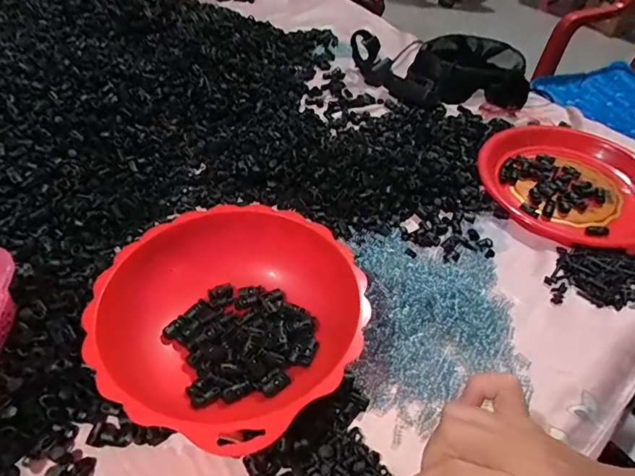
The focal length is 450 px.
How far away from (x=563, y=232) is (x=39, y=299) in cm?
62.8

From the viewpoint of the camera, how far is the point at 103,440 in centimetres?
39.0

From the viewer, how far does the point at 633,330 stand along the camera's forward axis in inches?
19.43

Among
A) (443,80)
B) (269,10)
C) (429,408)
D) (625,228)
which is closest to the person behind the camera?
(429,408)

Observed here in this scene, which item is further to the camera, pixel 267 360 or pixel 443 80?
pixel 443 80

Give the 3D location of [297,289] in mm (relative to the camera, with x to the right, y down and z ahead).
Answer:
(-21, 55, 489)

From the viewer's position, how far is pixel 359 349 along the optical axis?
390 millimetres

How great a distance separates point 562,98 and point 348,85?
32.89 inches

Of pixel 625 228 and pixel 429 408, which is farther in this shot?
pixel 625 228

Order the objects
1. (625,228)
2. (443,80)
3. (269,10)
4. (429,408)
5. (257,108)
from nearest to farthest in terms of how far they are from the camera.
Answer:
(429,408) < (625,228) < (257,108) < (443,80) < (269,10)

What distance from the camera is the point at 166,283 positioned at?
479 mm

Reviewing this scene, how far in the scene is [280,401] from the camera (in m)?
0.412

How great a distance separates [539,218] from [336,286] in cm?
33.3

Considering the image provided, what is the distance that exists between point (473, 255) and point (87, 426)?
17.73 inches

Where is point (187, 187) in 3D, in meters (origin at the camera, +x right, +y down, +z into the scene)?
(-0.178, -0.069, 0.624)

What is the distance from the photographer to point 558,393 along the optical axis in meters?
0.446

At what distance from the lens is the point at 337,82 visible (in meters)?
0.867

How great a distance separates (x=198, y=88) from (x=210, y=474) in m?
0.575

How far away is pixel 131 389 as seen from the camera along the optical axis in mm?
365

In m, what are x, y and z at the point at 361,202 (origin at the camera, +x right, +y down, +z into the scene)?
(0.057, -0.046, 0.597)

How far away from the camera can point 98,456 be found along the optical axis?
0.383 meters

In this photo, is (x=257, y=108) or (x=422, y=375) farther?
(x=257, y=108)

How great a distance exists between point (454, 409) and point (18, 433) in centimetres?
34.9
